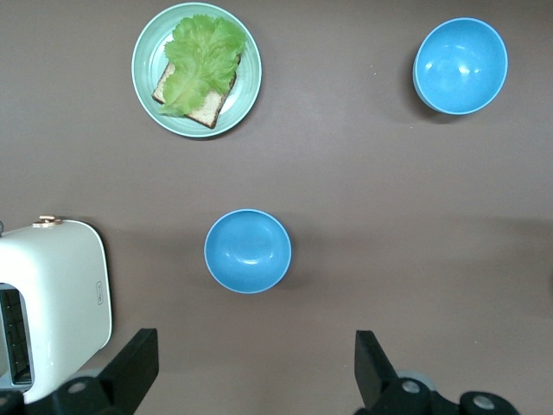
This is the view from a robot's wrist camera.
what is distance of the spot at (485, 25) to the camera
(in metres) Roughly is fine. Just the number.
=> 0.47
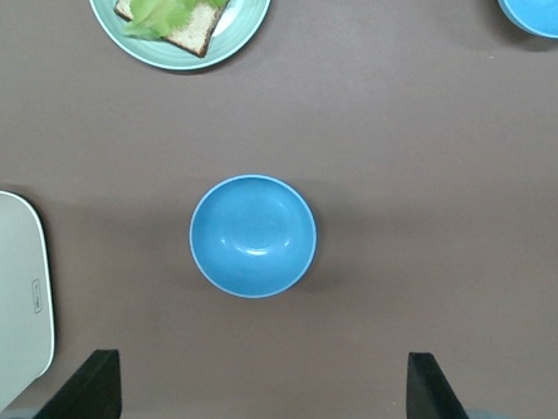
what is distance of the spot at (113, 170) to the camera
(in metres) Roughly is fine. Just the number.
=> 0.57
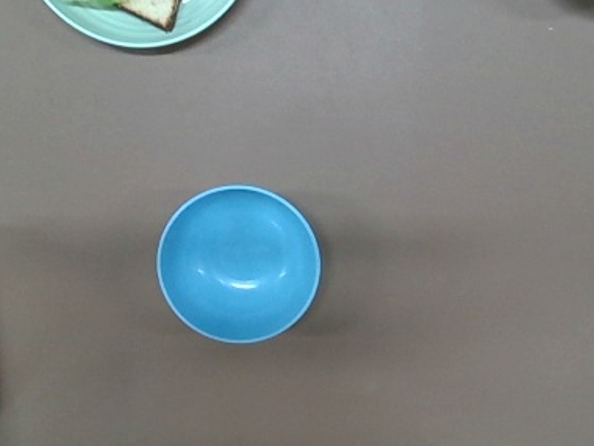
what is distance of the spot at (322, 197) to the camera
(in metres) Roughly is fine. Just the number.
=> 0.54
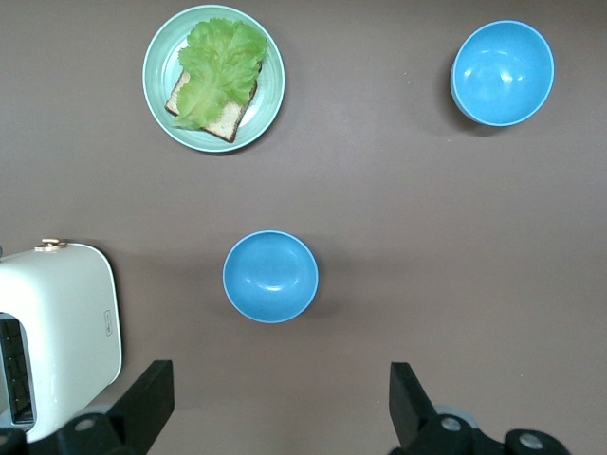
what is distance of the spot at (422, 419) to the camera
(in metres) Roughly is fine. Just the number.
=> 0.11
